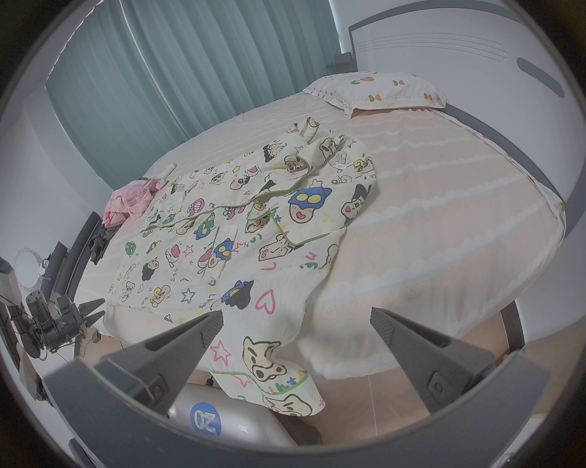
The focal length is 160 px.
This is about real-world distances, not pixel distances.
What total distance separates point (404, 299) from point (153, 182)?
2.748 feet

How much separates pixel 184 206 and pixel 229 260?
223 millimetres

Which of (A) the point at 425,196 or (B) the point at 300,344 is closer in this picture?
(B) the point at 300,344

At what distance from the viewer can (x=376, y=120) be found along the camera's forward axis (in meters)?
0.351

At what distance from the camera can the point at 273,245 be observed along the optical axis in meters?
0.187

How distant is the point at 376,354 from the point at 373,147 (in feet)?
1.105

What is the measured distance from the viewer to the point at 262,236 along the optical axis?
0.655 feet

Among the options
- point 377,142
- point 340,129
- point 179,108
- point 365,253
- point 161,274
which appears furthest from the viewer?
point 179,108

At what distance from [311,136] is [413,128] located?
266 mm

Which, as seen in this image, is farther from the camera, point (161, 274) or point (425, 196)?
point (161, 274)

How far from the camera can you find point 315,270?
0.481 feet

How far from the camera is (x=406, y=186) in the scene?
7.67 inches

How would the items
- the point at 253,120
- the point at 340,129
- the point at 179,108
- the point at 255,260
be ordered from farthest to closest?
1. the point at 179,108
2. the point at 253,120
3. the point at 340,129
4. the point at 255,260

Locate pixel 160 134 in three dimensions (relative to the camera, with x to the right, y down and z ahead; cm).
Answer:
(-139.6, -105.3, 117.3)

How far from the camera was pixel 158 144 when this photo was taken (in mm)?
1251

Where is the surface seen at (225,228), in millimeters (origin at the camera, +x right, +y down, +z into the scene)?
(-108, -9, 243)

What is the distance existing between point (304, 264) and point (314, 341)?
0.246 ft

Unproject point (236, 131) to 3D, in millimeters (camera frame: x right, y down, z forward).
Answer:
(-268, -488, 648)

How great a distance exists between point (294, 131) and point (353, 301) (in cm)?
31.6

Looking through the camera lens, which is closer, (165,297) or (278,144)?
(165,297)

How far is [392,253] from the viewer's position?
0.499ft

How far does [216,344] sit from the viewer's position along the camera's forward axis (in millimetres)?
132

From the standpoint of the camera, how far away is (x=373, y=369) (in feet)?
0.341
